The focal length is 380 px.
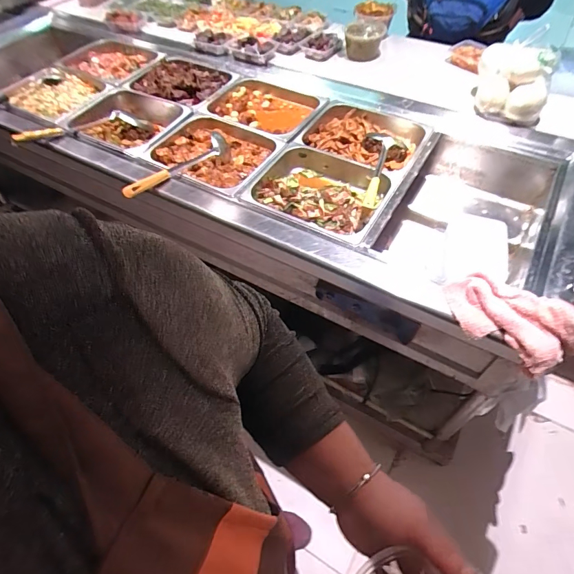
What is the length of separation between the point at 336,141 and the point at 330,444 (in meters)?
0.861

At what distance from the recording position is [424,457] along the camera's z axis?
1320 millimetres

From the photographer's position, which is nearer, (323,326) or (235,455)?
(235,455)

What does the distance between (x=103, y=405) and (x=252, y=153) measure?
38.09 inches

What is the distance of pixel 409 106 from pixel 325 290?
636mm

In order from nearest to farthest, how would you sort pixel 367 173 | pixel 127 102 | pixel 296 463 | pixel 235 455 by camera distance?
pixel 235 455 → pixel 296 463 → pixel 367 173 → pixel 127 102

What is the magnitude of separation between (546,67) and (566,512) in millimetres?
1288

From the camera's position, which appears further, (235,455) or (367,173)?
(367,173)

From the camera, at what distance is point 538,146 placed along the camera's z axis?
0.983 metres

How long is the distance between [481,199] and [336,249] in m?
0.582

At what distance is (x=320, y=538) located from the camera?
1167 millimetres

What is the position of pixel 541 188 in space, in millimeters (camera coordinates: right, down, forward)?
(684, -264, 1034)

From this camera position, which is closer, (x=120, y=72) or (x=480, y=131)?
(x=480, y=131)

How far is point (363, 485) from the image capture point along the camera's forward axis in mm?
365

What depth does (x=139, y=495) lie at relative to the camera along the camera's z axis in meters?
0.174

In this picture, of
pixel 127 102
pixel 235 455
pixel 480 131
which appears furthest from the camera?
pixel 127 102

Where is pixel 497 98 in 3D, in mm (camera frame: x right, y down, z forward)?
(552, -495, 1007)

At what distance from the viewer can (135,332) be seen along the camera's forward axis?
183mm

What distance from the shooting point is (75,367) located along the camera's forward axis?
167mm

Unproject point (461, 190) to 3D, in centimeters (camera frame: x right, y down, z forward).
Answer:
(52.2, -28.9, 115.1)

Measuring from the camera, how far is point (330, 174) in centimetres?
101.0

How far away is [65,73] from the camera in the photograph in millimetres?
1236

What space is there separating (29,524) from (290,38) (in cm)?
144.1
